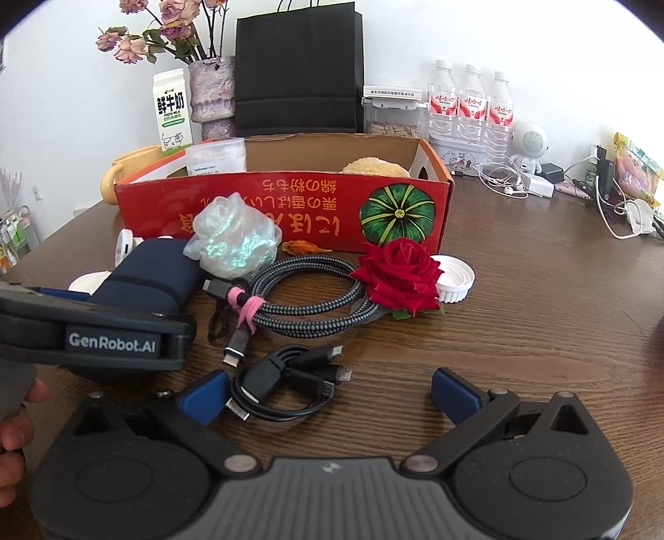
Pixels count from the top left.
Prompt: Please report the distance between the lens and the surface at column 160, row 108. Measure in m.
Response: Looks like 0.487 m.

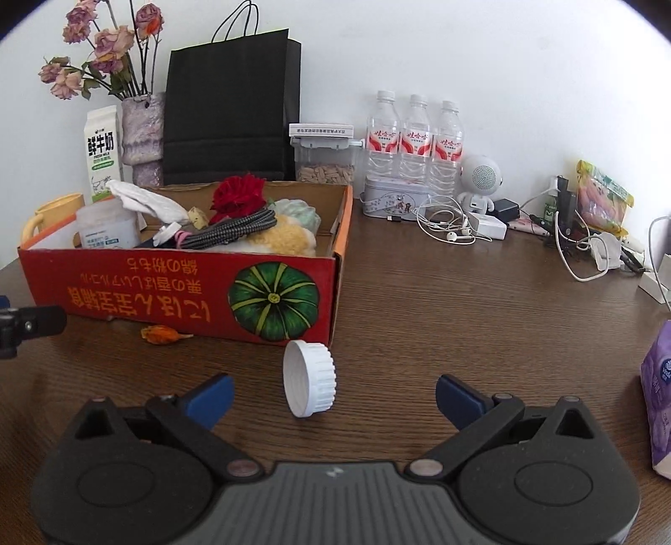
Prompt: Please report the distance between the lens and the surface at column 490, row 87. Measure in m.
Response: Looks like 0.464 m.

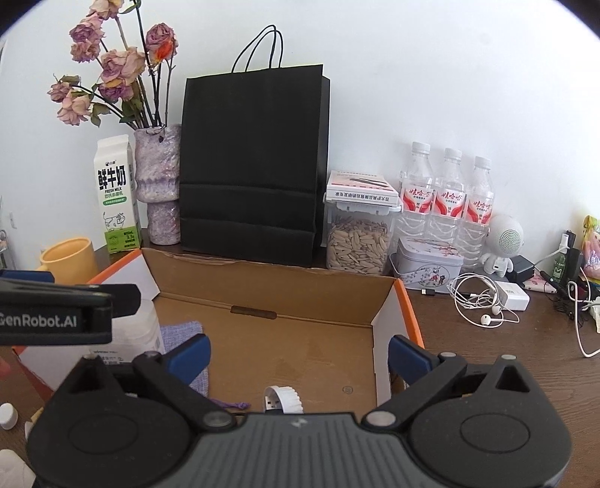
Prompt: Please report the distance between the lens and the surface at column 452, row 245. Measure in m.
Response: Looks like 0.464 m.

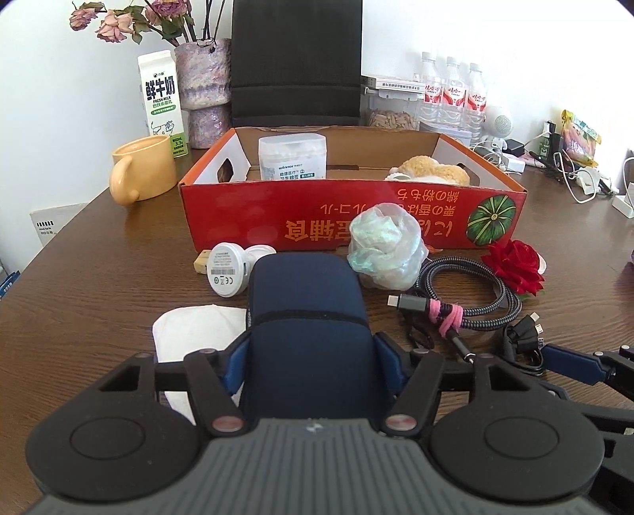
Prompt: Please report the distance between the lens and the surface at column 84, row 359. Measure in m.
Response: Looks like 0.164 m.

